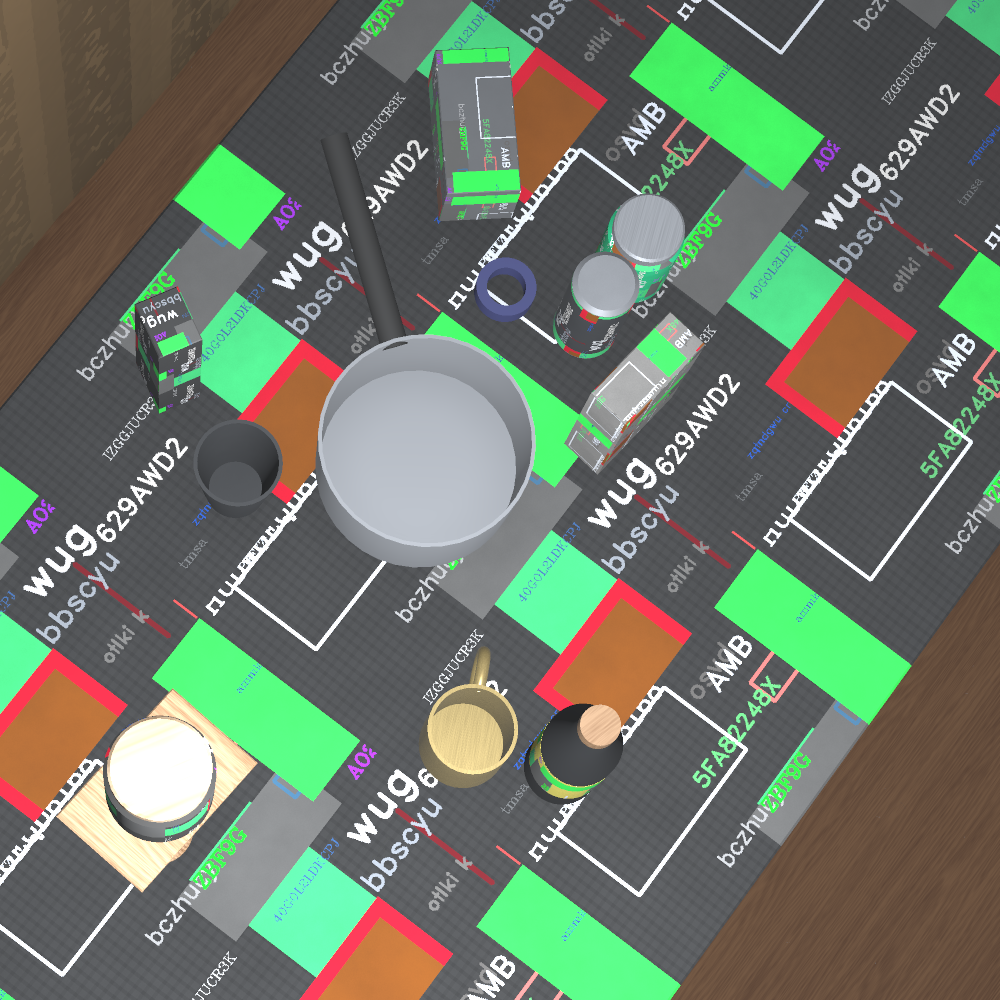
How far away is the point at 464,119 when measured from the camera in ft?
8.390

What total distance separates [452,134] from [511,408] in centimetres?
22.6

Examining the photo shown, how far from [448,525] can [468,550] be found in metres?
0.039

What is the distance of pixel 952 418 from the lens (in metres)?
2.624

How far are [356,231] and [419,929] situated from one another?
0.548 m

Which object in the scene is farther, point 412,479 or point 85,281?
point 85,281

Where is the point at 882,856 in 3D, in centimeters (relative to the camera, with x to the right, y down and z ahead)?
(41.9, 39.0, 348.7)

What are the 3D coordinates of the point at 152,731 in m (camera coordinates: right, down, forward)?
(-0.233, 0.155, 2.136)

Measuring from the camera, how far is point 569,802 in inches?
98.86

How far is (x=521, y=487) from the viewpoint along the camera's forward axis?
2.476 metres

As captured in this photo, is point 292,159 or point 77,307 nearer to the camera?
point 292,159

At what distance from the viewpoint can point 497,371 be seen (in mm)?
2505

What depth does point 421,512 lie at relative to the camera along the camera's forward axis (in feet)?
8.388

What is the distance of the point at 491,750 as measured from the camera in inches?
99.27

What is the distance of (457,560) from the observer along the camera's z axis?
255.5 centimetres

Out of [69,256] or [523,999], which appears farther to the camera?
[69,256]

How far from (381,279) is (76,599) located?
349mm
